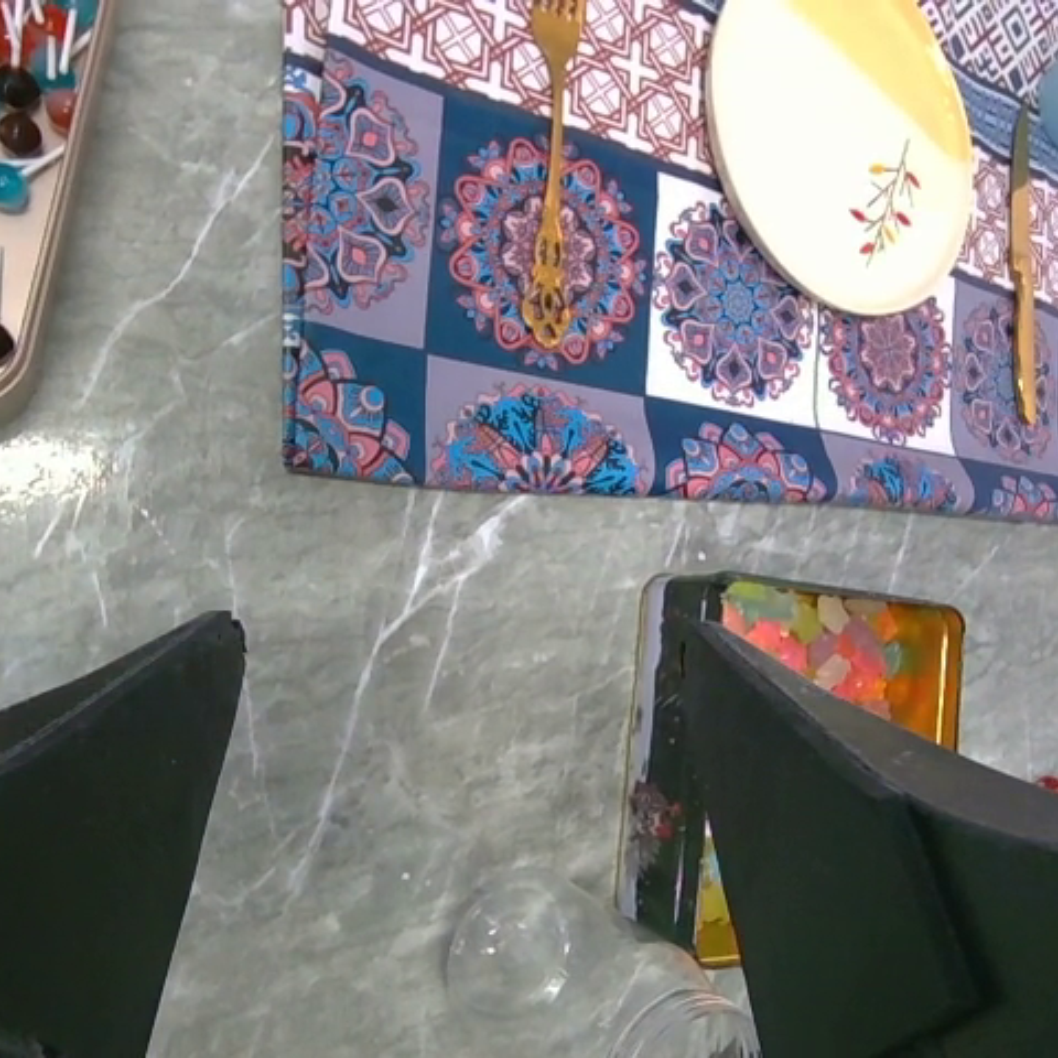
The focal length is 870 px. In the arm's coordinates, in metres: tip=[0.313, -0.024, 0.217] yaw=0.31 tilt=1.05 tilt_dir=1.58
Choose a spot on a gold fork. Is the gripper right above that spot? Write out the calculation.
Gold fork: pixel (538, 314)
Where the gripper would land: (236, 620)
Error right in the picture ≈ 0.128 m
Error up in the picture ≈ 0.142 m
Picture right, in the arm's axes = (cos(yaw), sin(yaw)) = (cos(0.31), sin(0.31)) = (0.952, 0.305)
Picture up, in the arm's axes = (-sin(yaw), cos(yaw)) = (-0.305, 0.952)
Move = error right · picture right + error up · picture up = 0.128 · (0.952, 0.305) + 0.142 · (-0.305, 0.952) = (0.079, 0.174) m
Goal = tip + move = (0.313, -0.024) + (0.079, 0.174) = (0.392, 0.150) m
Distance to move = √(0.079² + 0.174²) = 0.191 m
Lined up (within 0.02 m)? 0.191 ≥ 0.02, so no
